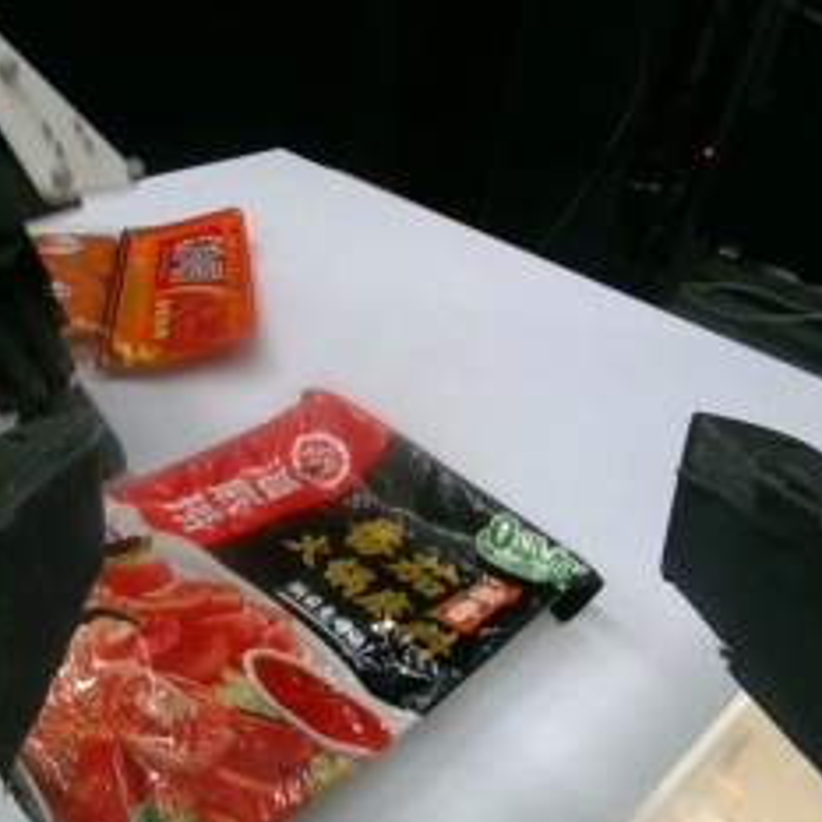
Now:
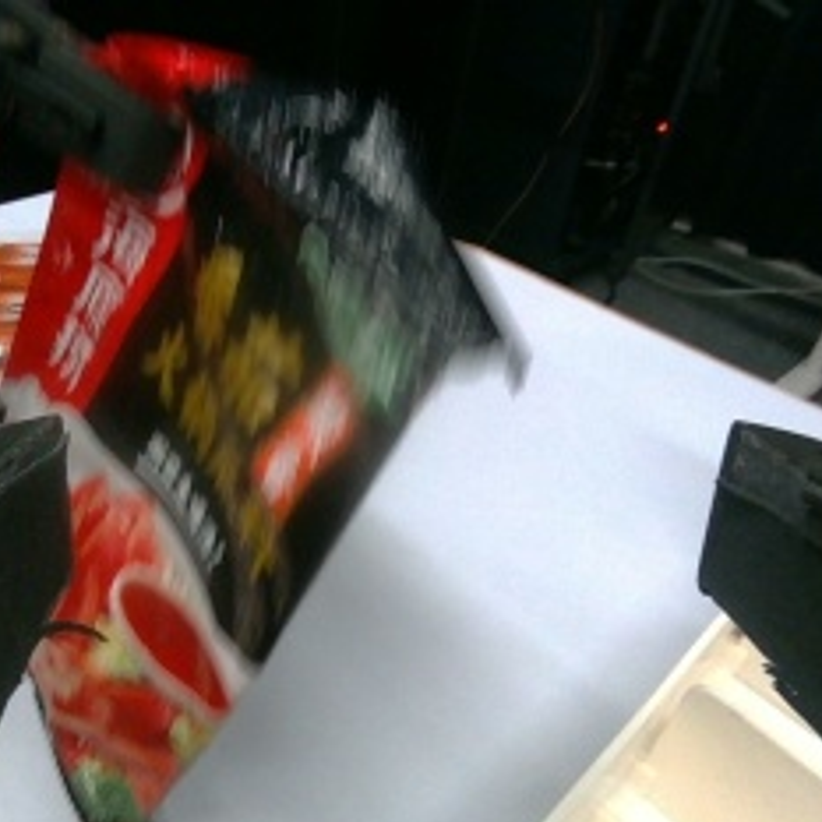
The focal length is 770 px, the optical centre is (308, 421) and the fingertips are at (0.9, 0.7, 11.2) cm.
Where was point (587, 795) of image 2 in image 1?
[661, 813]
